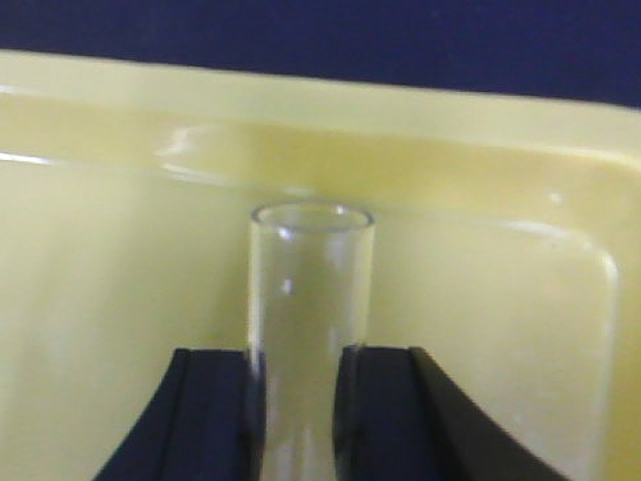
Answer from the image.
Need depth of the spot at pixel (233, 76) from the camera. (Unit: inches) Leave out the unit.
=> 7.2
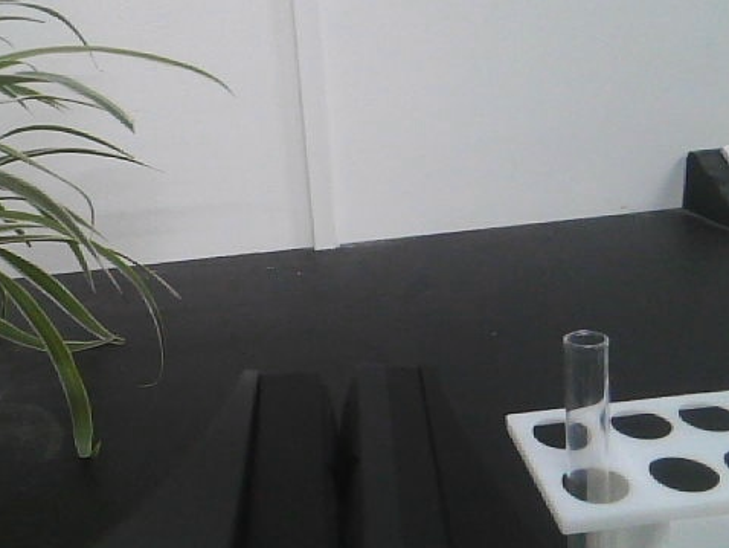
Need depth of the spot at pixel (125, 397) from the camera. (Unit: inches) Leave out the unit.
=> 22.1
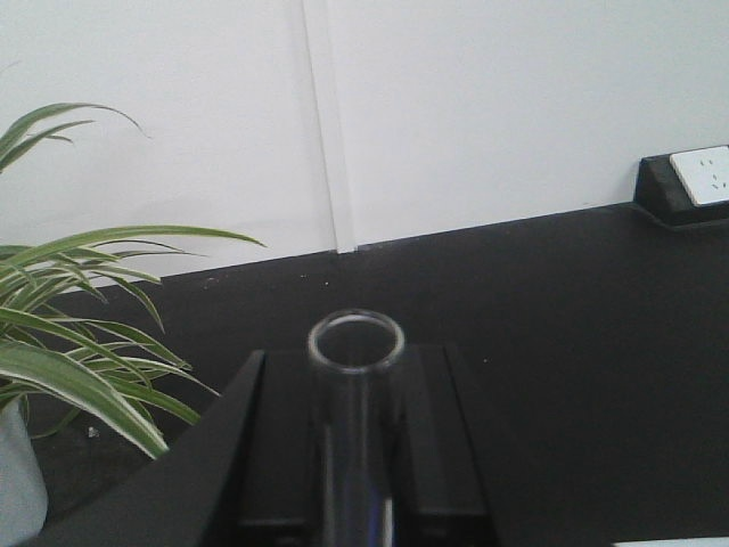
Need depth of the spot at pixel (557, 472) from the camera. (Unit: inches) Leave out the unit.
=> 18.1
